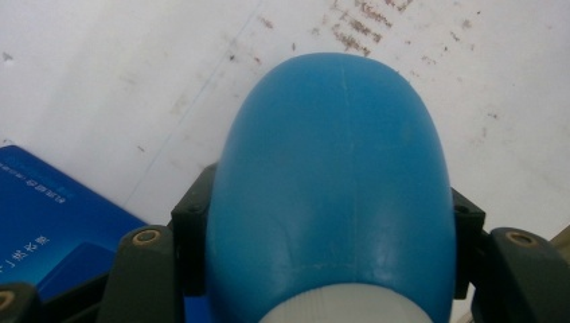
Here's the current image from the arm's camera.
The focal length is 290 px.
**Question:** Tell me how far it is between the blue shoulder at (332,182) and the surface at (163,132). Answer in millimetres. Answer in JSON.
**Answer:** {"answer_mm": 181}

**Question:** distance from camera to the blue shoulder at (332,182)? Answer in millimetres. Answer in JSON.
**Answer:** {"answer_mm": 72}

**Question:** Out of the surface at (526,170) and the surface at (272,139), which is closer in? Answer in JSON.
**Answer:** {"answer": "surface at (272,139)"}

